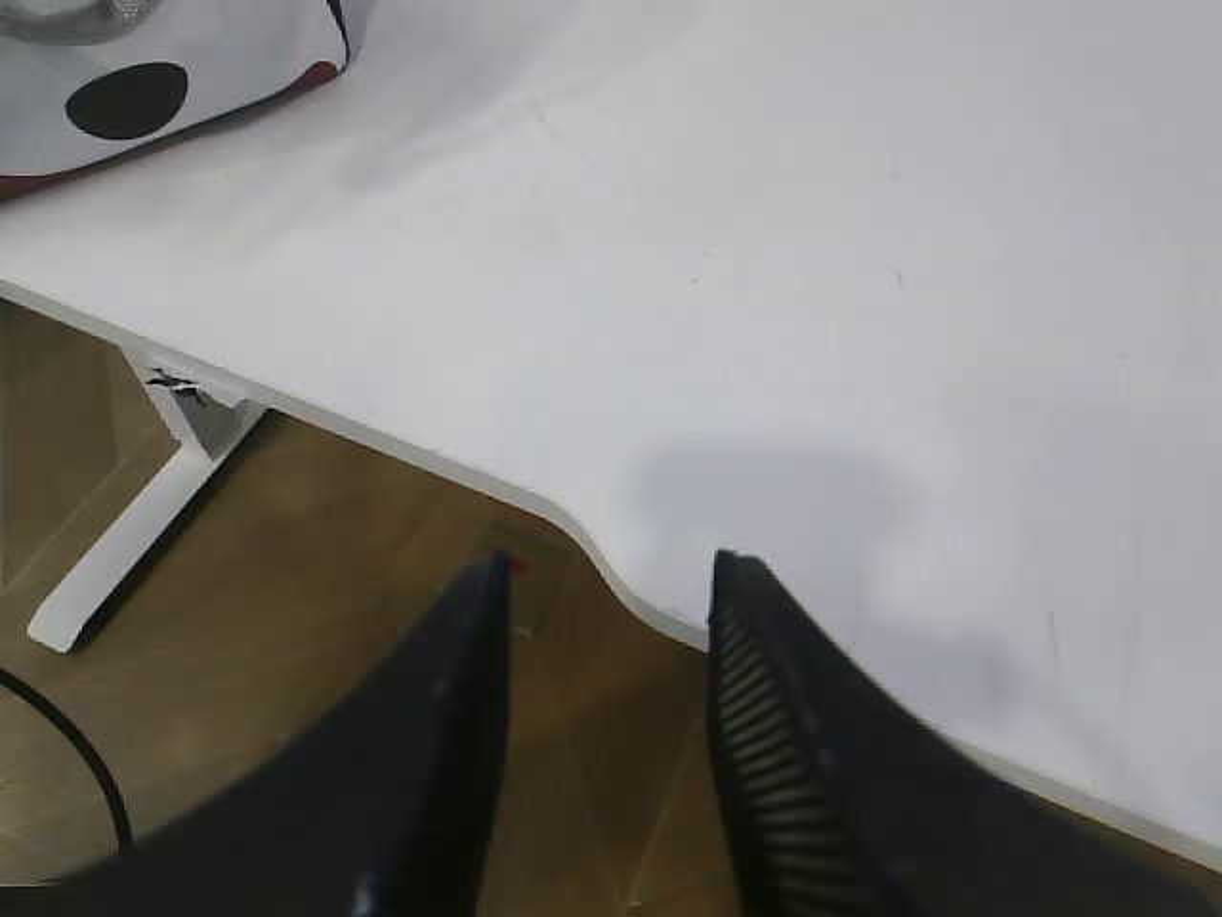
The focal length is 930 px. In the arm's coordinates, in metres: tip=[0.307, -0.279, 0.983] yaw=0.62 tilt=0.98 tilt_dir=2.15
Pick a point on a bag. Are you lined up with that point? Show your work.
Bag: pixel (104, 77)
Spot straight below the gripper: (561, 846)
Error right in the image ≈ -0.205 m
Error up in the image ≈ 0.311 m
Image right, in the arm's axes = (cos(yaw), sin(yaw)) = (cos(0.62), sin(0.62)) = (0.814, 0.581)
Image up, in the arm's axes = (-sin(yaw), cos(yaw)) = (-0.581, 0.814)
Move = error right × image right + error up × image up = -0.205 × (0.814, 0.581) + 0.311 × (-0.581, 0.814) = (-0.348, 0.134) m
Goal = tip + move = (0.307, -0.279) + (-0.348, 0.134) = (-0.041, -0.145) m
Distance to move = √((-0.348)² + 0.134²) = 0.373 m
Lined up (within 0.02 m)? 0.373 ≥ 0.02, so no
